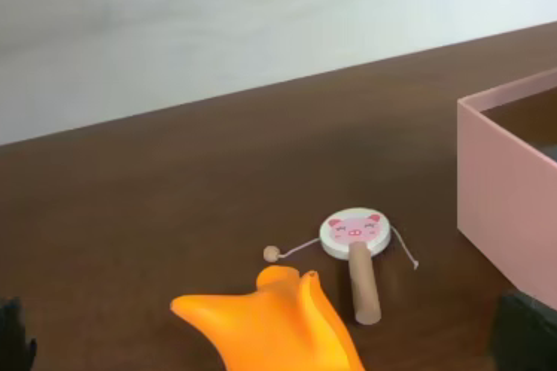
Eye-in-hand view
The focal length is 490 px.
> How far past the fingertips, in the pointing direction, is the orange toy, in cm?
9.3 centimeters.
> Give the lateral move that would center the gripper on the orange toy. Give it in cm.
0.5 centimeters to the right.
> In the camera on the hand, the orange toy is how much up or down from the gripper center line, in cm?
10.3 centimeters down.
